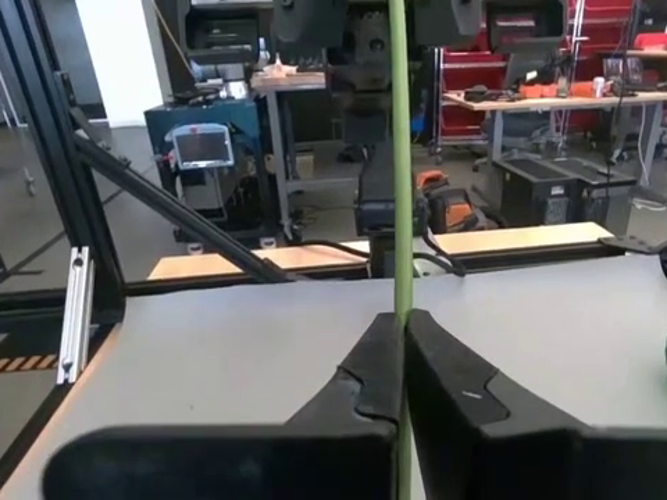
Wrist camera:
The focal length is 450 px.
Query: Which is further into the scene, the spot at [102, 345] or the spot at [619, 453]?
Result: the spot at [102, 345]
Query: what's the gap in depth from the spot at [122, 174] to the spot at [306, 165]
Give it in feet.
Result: 8.4 feet
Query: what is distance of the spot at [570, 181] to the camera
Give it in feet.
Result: 6.6 feet
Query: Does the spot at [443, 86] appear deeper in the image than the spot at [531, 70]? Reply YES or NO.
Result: YES
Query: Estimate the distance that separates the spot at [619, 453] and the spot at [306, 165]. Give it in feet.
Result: 10.1 feet
